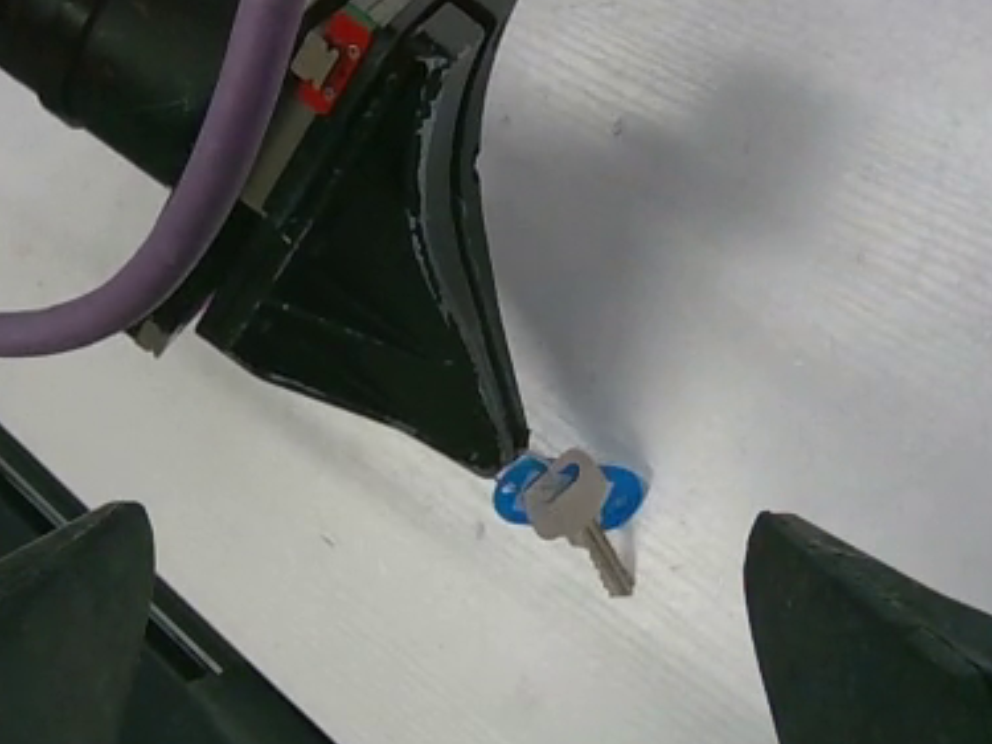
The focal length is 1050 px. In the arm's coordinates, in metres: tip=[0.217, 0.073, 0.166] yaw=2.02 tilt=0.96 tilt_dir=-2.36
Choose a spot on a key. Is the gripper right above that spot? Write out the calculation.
Key: at (564, 501)
Spot straight below the gripper: (703, 478)
Error right in the image ≈ -0.036 m
Error up in the image ≈ -0.006 m
Image right, in the arm's axes = (cos(yaw), sin(yaw)) = (cos(2.02), sin(2.02)) = (-0.434, 0.901)
Image up, in the arm's axes = (-sin(yaw), cos(yaw)) = (-0.901, -0.434)
Move = error right · image right + error up · image up = -0.036 · (-0.434, 0.901) + (-0.006) · (-0.901, -0.434) = (0.021, -0.030) m
New position = tip + move = (0.217, 0.073) + (0.021, -0.030) = (0.238, 0.043) m
Distance to move = √(0.021² + (-0.030)²) = 0.037 m
Lined up (within 0.02 m)? 0.037 ≥ 0.02, so no
